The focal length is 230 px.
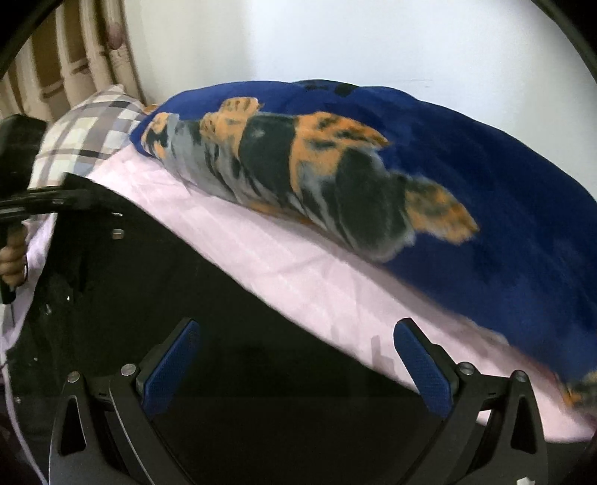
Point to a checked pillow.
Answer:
[86, 138]

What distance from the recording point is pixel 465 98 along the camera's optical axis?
12.9cm

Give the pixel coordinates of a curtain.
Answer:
[71, 56]

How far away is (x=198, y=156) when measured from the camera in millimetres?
189

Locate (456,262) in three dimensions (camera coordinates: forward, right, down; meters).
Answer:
(0.096, 0.080, 0.004)

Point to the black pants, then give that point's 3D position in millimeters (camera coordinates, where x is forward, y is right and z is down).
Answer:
[209, 336], at (141, -60, 56)

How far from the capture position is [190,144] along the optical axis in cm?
19.1

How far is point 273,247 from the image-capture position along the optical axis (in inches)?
7.24

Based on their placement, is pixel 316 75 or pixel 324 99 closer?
pixel 324 99

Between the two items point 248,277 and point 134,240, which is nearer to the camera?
point 248,277

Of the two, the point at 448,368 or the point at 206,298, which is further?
the point at 206,298

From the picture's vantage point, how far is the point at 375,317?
0.147m

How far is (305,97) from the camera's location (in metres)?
0.135

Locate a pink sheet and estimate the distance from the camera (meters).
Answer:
(299, 269), 0.171 meters

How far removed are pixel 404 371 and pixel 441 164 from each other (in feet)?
0.410

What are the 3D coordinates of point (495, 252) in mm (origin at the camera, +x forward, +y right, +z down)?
(81, 96, -1)

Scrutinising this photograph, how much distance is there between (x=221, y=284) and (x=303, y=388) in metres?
0.094

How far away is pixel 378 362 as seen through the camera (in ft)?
0.423

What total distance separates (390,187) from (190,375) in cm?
16.6

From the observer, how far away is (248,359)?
13.4 cm

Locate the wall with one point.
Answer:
(336, 37)

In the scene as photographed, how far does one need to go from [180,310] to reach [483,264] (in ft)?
0.630

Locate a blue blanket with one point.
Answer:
(485, 168)
